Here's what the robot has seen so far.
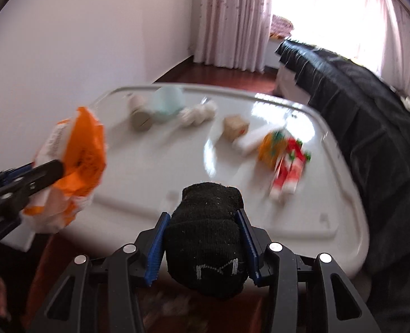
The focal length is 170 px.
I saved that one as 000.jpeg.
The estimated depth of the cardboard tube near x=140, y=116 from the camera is 297 mm.
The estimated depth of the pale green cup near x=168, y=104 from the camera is 337 mm.
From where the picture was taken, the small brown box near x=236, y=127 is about 291 mm away.
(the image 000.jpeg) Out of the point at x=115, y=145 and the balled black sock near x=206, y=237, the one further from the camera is the point at x=115, y=145.
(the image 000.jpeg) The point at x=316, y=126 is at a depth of 373 mm.
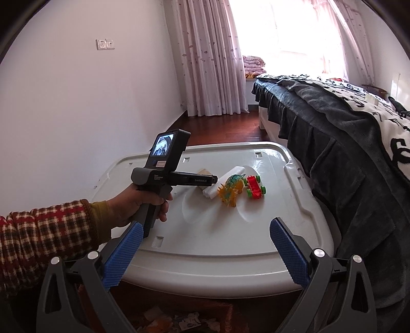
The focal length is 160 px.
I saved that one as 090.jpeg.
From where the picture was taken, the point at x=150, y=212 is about 263 mm away.
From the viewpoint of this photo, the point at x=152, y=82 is 1202 mm away.
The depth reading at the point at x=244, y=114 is 1906 mm.
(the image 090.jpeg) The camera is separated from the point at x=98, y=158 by 702 mm.
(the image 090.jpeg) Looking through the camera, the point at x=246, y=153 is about 471 mm away.
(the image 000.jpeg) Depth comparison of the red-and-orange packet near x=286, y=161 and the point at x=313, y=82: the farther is the point at x=313, y=82.
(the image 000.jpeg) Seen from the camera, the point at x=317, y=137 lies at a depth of 342 mm.
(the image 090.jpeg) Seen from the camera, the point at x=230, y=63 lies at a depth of 1529 mm.
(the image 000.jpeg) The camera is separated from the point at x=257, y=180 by 251 mm.
